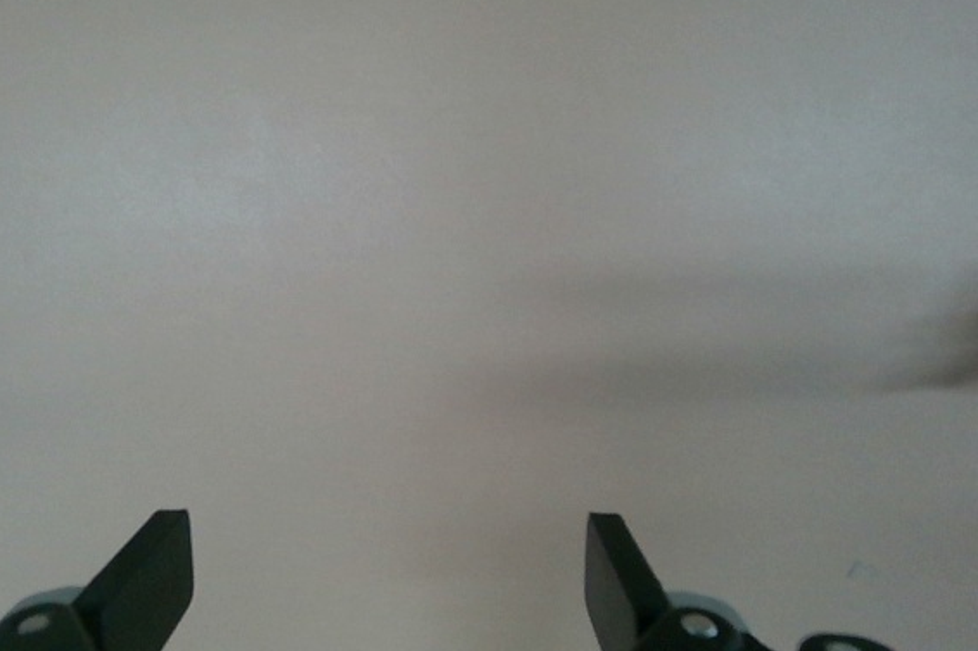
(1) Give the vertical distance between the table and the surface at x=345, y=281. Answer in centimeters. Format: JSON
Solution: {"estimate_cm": 0.0}
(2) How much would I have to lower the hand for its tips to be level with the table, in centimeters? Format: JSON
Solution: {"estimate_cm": 44.3}
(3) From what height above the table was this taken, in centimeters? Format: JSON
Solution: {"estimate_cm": 59.9}
